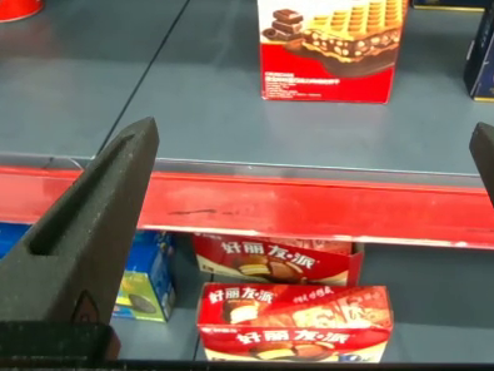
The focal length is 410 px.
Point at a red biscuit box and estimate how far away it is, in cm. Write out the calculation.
Position in the image: (258, 258)
Endpoints: (196, 255), (360, 266)
Size in pixels = √((360 - 196)² + (266 - 255)²) = 164 px
Physical size ≈ 25.6 cm
Depth = focal length · physical size / size in pixels = 410 · 25.6 / 164 = 64.0 cm
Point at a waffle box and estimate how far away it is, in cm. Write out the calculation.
Position in the image: (285, 322)
Endpoints: (198, 321), (392, 326)
Size in pixels = √((392 - 198)² + (326 - 321)²) = 194 px
Physical size ≈ 24.3 cm
Depth = focal length · physical size / size in pixels = 410 · 24.3 / 194 = 51.4 cm
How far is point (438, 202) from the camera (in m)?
0.268
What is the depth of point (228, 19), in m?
0.430
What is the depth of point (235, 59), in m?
0.372
